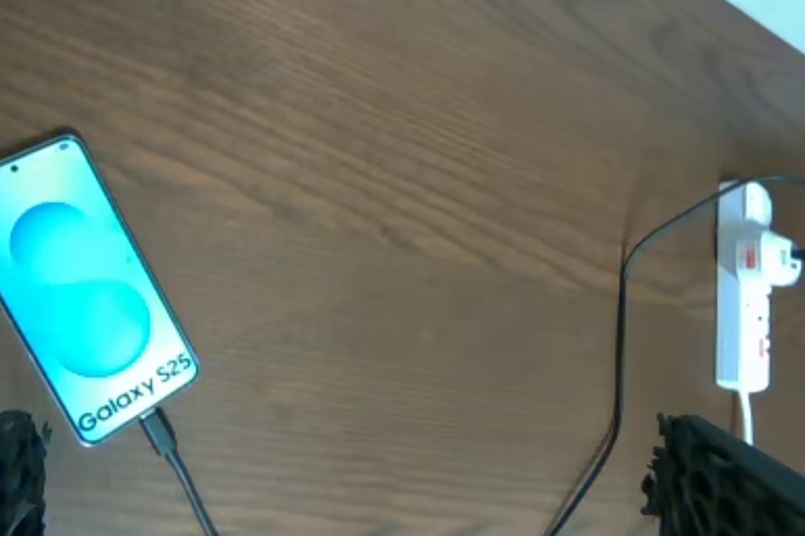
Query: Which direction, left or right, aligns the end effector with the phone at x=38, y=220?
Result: left
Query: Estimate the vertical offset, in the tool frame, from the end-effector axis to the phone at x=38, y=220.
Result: Move 76 mm down.
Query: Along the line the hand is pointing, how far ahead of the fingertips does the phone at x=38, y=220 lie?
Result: Something like 225 mm.
